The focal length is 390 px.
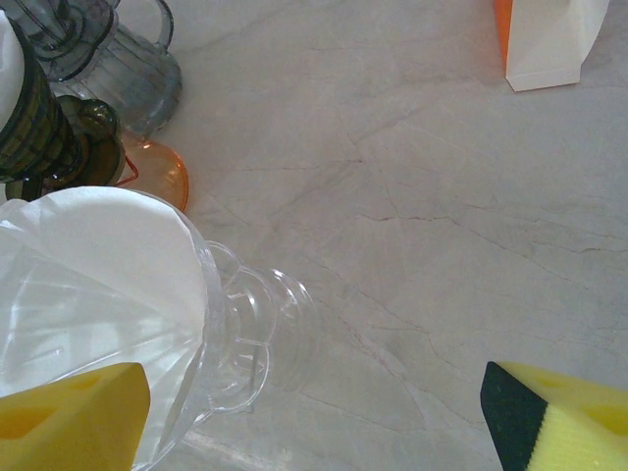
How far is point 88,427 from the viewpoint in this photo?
7.0 cm

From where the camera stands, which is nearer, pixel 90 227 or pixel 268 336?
pixel 90 227

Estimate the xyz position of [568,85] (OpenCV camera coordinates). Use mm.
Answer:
(199, -116, 293)

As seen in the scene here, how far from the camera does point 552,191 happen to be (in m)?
0.276

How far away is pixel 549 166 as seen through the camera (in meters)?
0.281

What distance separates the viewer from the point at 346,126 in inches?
12.90

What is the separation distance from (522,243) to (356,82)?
18.9 cm

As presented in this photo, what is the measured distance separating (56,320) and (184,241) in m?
0.076

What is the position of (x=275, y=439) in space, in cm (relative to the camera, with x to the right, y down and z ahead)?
(-2.5, 14.6, 27.6)

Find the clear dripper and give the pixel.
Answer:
(245,324)

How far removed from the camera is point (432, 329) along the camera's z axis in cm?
27.1

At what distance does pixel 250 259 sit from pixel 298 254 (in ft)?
0.134

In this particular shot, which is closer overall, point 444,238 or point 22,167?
point 22,167

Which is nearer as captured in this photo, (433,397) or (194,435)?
(433,397)

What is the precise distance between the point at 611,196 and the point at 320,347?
232 millimetres

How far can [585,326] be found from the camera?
9.84 inches

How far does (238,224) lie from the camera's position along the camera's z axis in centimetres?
32.8

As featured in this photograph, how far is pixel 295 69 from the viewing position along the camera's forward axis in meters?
0.355
